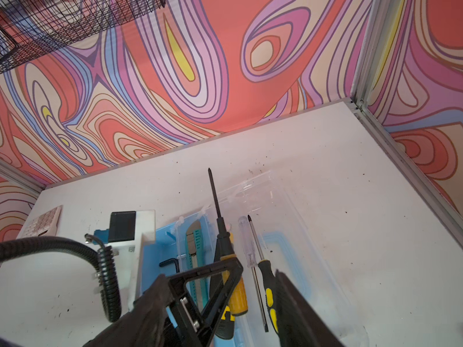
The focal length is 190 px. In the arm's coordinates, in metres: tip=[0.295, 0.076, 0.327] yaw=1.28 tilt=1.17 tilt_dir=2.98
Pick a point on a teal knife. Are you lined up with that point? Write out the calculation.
Teal knife: pixel (195, 249)
Going straight down, the gripper lands at: (271, 325)
Offset right in the picture: about -0.109 m
Offset up in the picture: about 0.102 m
Picture right, in the arm's axes = (cos(yaw), sin(yaw)) = (cos(1.28), sin(1.28)) = (0.287, 0.958)
Picture up, in the arm's axes = (-sin(yaw), cos(yaw)) = (-0.958, 0.287)
Move = offset right * picture right + offset up * picture up = -0.109 * (0.287, 0.958) + 0.102 * (-0.958, 0.287) = (-0.129, -0.075) m
Goal = tip + move = (0.295, 0.076) + (-0.129, -0.075) = (0.166, 0.001) m
Length of the move = sqrt((-0.129)^2 + (-0.075)^2) = 0.149 m
Lined up (within 0.02 m)? 0.149 >= 0.02, so no
